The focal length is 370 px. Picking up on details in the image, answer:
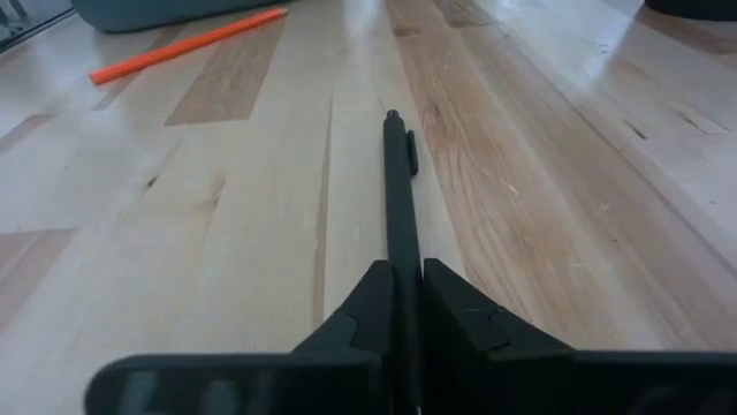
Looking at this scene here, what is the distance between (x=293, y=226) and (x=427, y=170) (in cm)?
5.8

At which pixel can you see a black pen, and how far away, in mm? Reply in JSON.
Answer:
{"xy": [397, 186], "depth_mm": 132}

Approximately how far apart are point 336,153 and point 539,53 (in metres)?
0.148

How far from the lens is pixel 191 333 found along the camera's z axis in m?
0.106

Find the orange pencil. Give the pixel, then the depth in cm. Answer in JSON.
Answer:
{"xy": [190, 45], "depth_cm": 26.4}

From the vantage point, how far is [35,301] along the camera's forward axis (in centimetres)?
11.8

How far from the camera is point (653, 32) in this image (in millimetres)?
234

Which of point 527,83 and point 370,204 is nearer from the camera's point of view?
point 370,204

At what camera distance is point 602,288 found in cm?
10.8

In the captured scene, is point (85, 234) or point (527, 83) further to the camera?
point (527, 83)

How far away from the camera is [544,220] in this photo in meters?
0.128

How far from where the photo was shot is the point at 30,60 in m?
0.272

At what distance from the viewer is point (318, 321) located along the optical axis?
0.107m

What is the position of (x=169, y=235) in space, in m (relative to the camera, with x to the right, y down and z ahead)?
(-0.072, 0.010, 0.134)

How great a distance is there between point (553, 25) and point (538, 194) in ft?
0.580

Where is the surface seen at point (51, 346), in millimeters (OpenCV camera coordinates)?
(-91, 39, 106)

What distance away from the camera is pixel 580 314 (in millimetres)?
103

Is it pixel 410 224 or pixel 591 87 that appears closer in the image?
pixel 410 224
